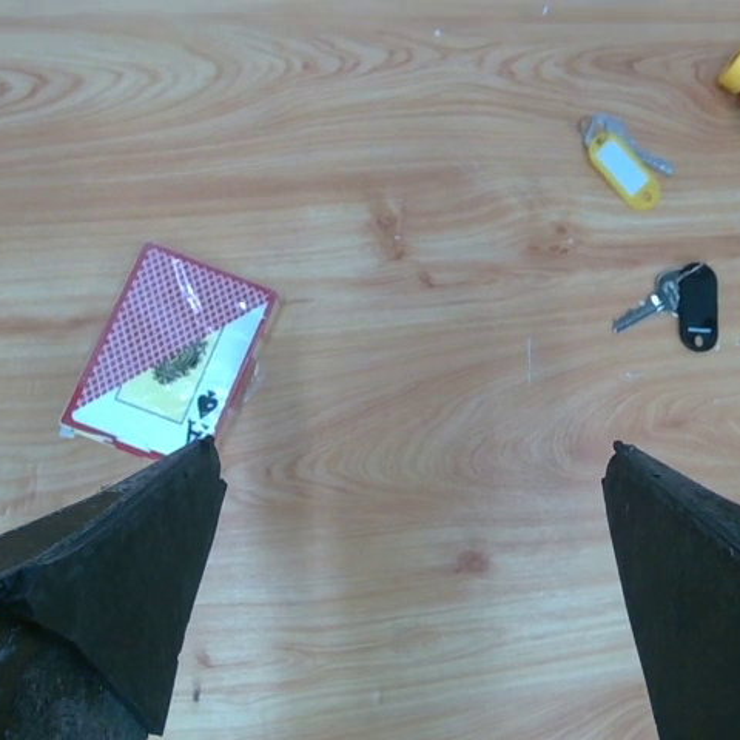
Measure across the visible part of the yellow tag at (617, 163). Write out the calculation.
Physical size ≈ 4.9 cm
Opposite edges: (594, 137), (655, 205)
Size in pixels = √((655 − 594)² + (205 − 137)²) = 91 px
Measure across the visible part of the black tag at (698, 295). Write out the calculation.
Physical size ≈ 4.6 cm
Opposite edges: (698, 264), (698, 350)
Size in pixels = 350 − 264 = 86 px
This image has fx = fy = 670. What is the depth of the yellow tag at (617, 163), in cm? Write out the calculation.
Depth = focal length × physical size / size in pixels = 670 × 4.9 / 91 = 36.1 cm
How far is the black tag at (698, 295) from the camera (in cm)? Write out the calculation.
Depth = focal length × physical size / size in pixels = 670 × 4.6 / 86 = 35.8 cm
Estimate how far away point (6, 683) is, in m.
0.070
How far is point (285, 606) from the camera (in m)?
0.308
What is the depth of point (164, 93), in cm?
33.4
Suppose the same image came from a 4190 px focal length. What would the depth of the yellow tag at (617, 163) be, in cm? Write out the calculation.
Depth = focal length × physical size / size in pixels = 4190 × 4.9 / 91 = 225.6 cm
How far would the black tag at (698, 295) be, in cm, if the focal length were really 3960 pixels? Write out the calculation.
Depth = focal length × physical size / size in pixels = 3960 × 4.6 / 86 = 211.8 cm
